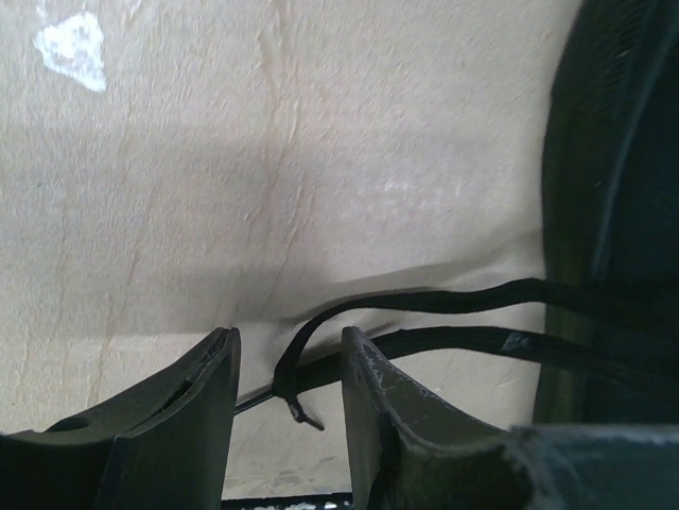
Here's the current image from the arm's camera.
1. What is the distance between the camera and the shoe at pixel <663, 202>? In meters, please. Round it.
~0.12 meters
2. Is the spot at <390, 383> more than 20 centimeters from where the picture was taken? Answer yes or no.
no
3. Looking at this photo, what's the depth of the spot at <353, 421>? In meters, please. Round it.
~0.11 meters
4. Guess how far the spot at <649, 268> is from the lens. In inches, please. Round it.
~5 inches
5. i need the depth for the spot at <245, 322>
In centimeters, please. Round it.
~15 centimeters
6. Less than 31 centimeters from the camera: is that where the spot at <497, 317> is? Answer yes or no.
yes
